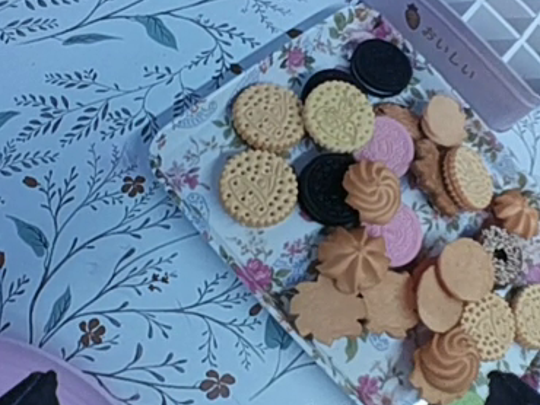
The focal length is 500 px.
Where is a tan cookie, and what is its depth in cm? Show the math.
Pixel: (256, 182)
Edge pixels: (219, 188), (297, 188)
Apparent size = 297 - 219 = 78 px
Real size ≈ 4.6 cm
Distance = focal length * real size / apparent size = 500 * 4.6 / 78 = 29.5 cm
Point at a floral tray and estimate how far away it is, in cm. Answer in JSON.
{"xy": [272, 260], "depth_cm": 28.9}
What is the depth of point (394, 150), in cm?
32.1
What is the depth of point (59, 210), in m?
0.274
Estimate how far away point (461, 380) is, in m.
0.259
